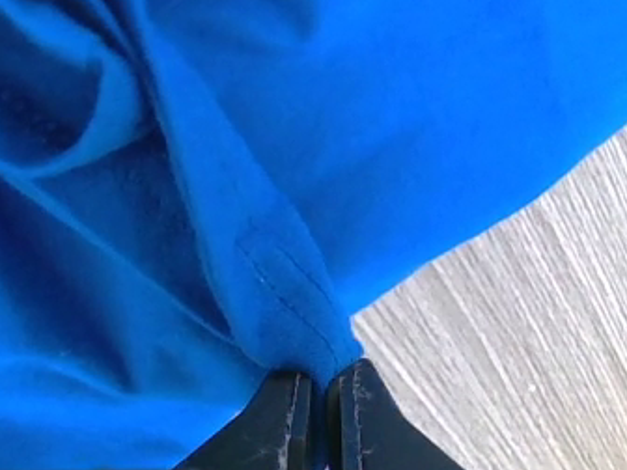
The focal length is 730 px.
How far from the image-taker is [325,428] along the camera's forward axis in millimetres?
124

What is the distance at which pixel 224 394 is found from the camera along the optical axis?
0.159m

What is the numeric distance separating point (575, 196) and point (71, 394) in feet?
0.516

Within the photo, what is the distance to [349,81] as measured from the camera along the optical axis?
178mm

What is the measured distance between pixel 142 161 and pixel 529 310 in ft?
0.461

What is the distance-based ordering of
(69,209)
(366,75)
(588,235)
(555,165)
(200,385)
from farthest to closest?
1. (588,235)
2. (555,165)
3. (366,75)
4. (200,385)
5. (69,209)

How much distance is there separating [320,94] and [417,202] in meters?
0.038

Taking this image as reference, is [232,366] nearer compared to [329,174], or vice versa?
[232,366]

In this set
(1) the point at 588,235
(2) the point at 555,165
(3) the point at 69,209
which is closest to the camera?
(3) the point at 69,209

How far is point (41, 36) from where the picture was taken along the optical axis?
12.4 centimetres

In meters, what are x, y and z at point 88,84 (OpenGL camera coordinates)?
(-0.038, 0.025, -0.127)

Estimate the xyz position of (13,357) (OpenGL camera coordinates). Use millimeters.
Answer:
(-58, -24, -143)

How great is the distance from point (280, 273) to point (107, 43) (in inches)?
1.96

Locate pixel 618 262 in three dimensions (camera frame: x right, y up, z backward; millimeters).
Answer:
(102, -9, -240)

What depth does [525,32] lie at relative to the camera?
195 mm

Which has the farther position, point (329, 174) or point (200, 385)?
point (329, 174)

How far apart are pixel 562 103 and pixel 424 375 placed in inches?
3.50

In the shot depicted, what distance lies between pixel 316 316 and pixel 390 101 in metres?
0.071

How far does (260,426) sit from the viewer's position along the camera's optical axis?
0.327 feet

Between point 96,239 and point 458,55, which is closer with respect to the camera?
point 96,239

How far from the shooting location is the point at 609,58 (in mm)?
205

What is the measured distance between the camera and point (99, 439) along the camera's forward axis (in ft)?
0.519

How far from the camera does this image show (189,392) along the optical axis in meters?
0.157
